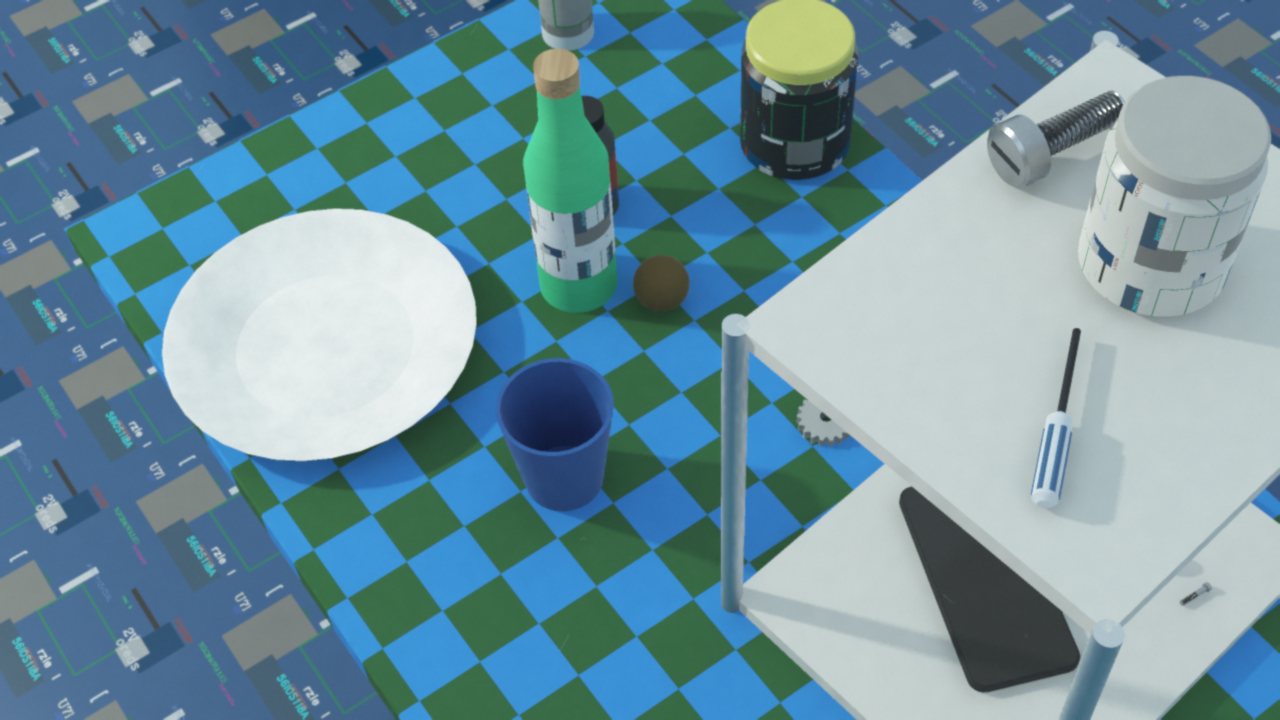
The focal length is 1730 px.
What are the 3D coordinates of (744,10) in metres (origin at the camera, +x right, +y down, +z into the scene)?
(0.147, -0.493, 2.444)

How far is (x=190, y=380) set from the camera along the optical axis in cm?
127.0

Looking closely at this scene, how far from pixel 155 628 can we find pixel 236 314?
71.1cm

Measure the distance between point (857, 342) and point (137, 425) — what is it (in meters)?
1.364

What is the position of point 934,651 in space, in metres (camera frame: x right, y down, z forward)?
(0.191, 0.190, 1.127)

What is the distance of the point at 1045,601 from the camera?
3.729 feet

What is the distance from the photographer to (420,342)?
4.258 feet

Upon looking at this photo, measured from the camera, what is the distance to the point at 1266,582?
3.767 feet

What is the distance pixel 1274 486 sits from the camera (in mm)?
1961

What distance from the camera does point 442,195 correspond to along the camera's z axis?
1391 millimetres

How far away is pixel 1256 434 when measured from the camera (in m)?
0.864

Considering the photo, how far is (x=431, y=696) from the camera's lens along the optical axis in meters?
1.136

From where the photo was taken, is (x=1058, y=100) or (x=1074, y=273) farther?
(x=1058, y=100)

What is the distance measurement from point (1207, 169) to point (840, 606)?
434 mm

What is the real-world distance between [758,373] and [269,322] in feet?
1.223

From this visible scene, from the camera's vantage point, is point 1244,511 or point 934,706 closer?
point 934,706

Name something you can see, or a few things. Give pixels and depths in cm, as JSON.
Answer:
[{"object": "jar", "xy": [797, 89], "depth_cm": 130.1}, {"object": "phone", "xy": [987, 605], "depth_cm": 113.6}]

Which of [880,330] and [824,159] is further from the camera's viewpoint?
[824,159]
